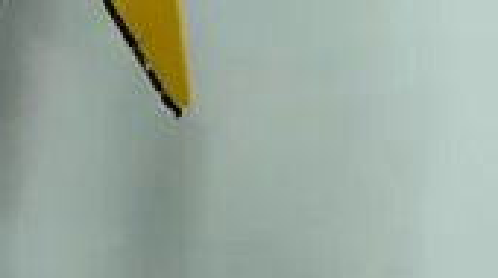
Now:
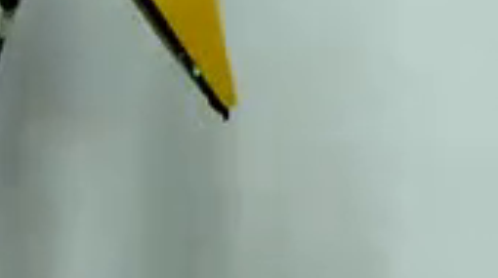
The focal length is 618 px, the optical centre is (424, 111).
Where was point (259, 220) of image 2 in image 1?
[252, 194]
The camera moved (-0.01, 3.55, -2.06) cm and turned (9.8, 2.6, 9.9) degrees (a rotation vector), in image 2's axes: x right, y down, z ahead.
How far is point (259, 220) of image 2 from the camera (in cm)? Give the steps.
In image 1: (252, 194)
Lens distortion: too large to triangulate
Depth: about 22.3 cm
